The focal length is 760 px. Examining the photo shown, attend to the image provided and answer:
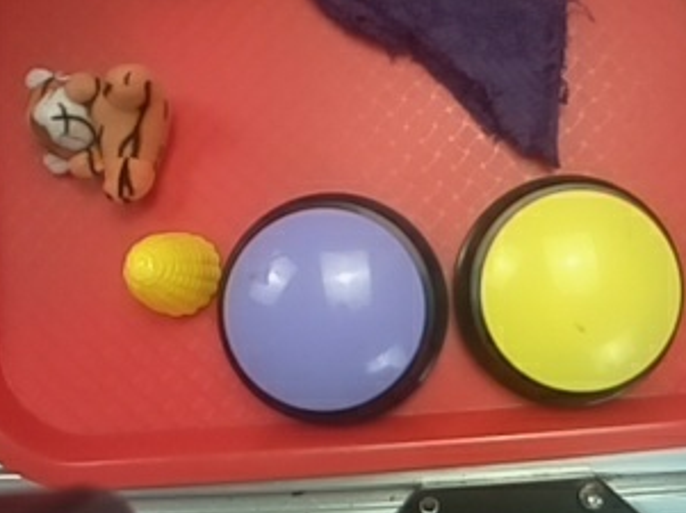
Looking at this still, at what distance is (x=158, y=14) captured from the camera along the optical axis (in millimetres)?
316

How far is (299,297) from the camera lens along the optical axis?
0.862 ft

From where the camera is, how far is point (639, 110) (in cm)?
29.1

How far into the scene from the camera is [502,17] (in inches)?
11.67

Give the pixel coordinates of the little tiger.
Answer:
(101, 133)

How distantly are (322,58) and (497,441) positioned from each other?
0.166 m

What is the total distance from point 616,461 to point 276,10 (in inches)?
8.83

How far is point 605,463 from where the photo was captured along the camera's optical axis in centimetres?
27.5

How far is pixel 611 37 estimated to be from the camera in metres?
0.295

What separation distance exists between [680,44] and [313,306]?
18.3cm

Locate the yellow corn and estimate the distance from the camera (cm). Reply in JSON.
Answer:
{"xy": [169, 277], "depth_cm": 28.4}

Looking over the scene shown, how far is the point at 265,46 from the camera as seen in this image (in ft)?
1.019

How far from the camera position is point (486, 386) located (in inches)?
11.20

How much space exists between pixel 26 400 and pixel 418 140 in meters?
0.185

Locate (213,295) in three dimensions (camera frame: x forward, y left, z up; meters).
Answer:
(0.300, 0.050, -0.015)

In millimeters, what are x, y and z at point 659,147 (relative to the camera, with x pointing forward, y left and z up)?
(289, -126, 44)
